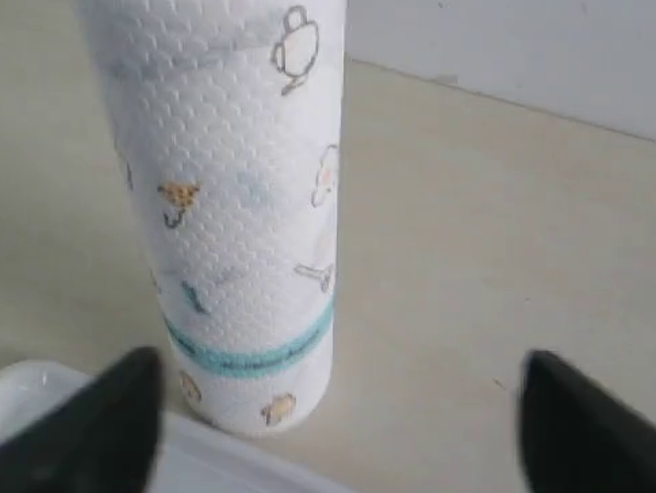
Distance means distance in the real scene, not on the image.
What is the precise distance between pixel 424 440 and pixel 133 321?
7.02 inches

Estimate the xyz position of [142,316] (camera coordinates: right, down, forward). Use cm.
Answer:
(-10.8, 4.1, 39.7)

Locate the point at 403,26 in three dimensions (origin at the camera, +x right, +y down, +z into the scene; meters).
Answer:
(0.058, -0.169, 0.507)

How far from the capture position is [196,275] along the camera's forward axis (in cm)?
24.9

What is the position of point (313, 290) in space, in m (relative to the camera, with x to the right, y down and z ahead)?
(-0.006, 0.018, 0.281)

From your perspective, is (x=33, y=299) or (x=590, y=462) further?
(x=33, y=299)

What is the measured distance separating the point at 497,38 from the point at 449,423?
281 millimetres

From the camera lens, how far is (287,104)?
0.652 ft

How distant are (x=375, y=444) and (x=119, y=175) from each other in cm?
26.0

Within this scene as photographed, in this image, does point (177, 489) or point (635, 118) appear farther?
point (635, 118)

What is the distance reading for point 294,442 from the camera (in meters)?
0.348

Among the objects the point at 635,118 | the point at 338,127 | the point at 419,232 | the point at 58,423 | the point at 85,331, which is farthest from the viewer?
the point at 635,118

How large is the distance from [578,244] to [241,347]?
24.6cm

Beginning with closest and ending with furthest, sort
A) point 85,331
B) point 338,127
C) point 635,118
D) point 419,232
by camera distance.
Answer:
point 338,127, point 85,331, point 419,232, point 635,118

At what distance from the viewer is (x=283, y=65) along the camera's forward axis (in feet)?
0.616

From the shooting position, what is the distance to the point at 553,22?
0.450 m

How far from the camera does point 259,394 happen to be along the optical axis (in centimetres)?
31.7

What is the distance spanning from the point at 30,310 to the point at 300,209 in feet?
0.785

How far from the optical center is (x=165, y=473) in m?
0.338

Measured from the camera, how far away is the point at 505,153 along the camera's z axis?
48.0 cm

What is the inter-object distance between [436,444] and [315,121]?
203 millimetres

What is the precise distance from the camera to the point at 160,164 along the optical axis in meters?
0.210
